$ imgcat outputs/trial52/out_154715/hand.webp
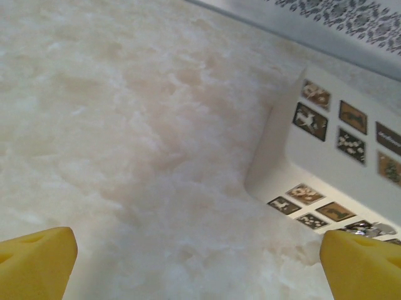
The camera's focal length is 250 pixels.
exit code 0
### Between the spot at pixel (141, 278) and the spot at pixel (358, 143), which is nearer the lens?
the spot at pixel (141, 278)

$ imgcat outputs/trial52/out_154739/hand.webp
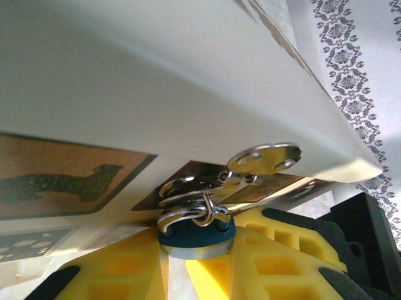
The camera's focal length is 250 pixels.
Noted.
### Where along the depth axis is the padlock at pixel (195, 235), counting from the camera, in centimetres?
8 cm

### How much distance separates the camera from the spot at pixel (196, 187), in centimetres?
7 cm

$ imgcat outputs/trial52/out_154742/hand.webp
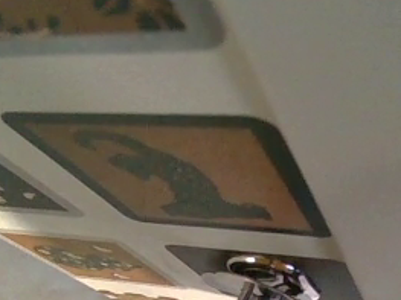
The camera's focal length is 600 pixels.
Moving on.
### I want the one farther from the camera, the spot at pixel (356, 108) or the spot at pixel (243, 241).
the spot at pixel (243, 241)

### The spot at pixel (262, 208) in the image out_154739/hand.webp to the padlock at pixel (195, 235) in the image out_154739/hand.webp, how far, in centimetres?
5 cm

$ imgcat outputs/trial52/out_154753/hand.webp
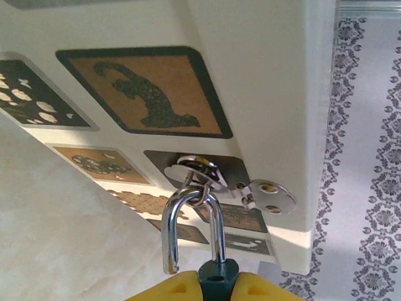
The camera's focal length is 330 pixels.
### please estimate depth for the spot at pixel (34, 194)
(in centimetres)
12 cm

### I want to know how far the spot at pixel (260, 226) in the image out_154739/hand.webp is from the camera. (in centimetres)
11 cm

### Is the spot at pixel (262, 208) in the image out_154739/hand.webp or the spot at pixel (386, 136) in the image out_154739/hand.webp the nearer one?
the spot at pixel (262, 208) in the image out_154739/hand.webp

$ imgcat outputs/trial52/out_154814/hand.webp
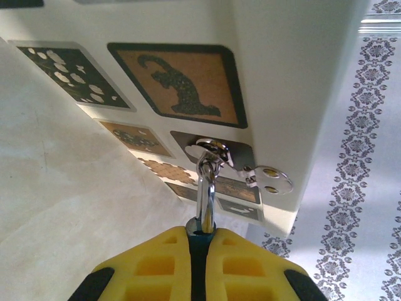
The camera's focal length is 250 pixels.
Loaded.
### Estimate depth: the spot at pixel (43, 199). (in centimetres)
9 cm

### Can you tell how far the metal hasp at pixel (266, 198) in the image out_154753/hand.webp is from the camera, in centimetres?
9 cm

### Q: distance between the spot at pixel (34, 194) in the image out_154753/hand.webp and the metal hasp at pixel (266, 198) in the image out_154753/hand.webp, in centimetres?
9 cm

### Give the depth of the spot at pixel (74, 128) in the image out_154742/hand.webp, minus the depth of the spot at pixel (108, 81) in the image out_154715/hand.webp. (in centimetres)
-24 cm

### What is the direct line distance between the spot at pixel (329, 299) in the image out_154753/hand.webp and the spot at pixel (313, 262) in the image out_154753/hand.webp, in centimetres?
7 cm

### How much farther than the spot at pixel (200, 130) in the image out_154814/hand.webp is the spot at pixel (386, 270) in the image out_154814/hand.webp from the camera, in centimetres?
47 cm

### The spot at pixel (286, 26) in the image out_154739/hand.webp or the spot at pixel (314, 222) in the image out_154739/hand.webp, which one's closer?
the spot at pixel (314, 222) in the image out_154739/hand.webp

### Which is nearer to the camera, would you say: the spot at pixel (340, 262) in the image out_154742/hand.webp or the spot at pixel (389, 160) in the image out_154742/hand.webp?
the spot at pixel (389, 160) in the image out_154742/hand.webp

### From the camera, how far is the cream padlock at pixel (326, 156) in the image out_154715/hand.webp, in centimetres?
24 cm

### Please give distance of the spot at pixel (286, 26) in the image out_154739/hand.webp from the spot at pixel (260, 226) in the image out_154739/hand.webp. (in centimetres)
53 cm

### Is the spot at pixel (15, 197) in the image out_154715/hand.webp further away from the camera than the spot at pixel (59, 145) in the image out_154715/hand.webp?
no

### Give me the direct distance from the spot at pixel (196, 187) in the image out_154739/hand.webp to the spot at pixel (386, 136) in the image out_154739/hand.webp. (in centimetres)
62 cm

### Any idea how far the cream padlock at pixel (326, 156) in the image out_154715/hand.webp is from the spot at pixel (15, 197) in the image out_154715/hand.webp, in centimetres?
29 cm

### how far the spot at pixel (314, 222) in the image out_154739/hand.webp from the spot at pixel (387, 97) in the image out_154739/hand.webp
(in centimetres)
55 cm

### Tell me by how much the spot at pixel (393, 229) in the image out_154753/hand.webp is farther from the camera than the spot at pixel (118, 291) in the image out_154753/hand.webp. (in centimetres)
40 cm

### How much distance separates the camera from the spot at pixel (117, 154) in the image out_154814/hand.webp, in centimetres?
12 cm

